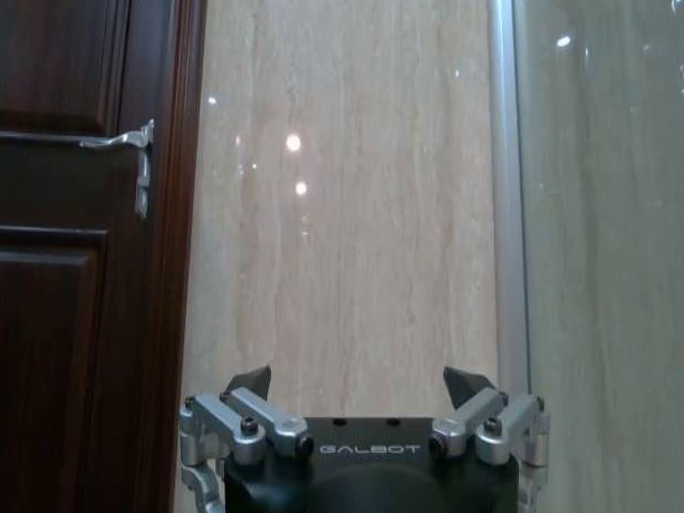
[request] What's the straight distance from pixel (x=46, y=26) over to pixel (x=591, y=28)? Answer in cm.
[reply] The distance is about 106.7 cm.
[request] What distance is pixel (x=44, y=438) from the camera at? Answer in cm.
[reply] That's 62.1 cm.
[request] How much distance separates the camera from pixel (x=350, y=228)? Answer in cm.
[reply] Estimated at 60.1 cm.
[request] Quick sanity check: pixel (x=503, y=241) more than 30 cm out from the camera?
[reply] yes
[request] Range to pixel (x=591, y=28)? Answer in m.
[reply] Somewhere near 0.681 m.
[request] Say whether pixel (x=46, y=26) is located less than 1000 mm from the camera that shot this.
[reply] yes
